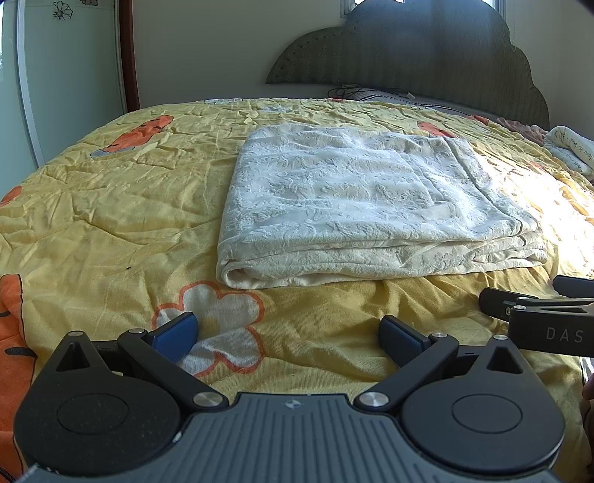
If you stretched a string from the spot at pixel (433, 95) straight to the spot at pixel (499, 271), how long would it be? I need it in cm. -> Approximately 159.8 cm.
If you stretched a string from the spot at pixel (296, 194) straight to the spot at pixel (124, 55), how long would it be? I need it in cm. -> Approximately 159.3 cm.
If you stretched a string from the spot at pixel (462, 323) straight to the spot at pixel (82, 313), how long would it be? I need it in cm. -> Approximately 23.2 cm.
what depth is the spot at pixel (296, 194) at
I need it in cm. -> Approximately 21.7 cm.
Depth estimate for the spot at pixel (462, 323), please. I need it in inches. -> Approximately 5.8 in.
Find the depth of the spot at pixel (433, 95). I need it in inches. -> Approximately 53.5 in.
